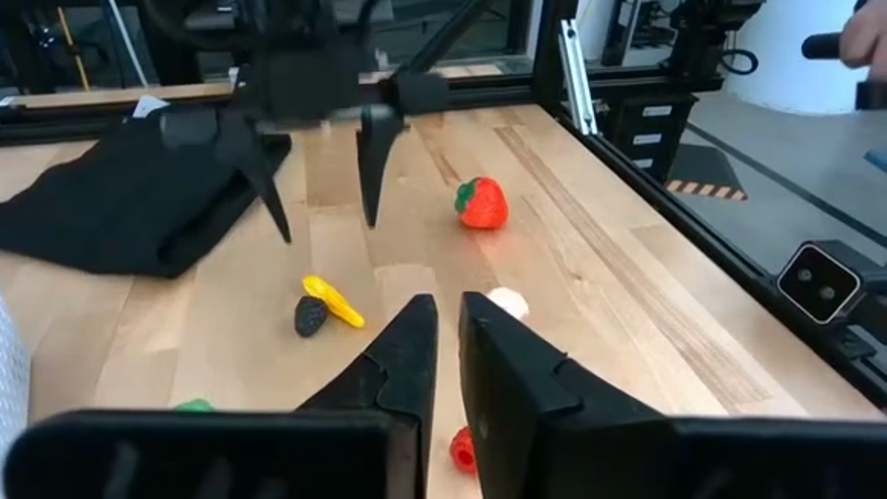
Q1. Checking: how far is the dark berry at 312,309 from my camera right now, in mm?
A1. Approx. 340 millimetres

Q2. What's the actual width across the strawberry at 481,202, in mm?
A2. Approx. 44 millimetres

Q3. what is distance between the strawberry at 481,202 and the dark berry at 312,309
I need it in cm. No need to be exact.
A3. Approx. 17 centimetres

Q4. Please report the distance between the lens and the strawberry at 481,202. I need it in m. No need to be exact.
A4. Approx. 0.42 metres

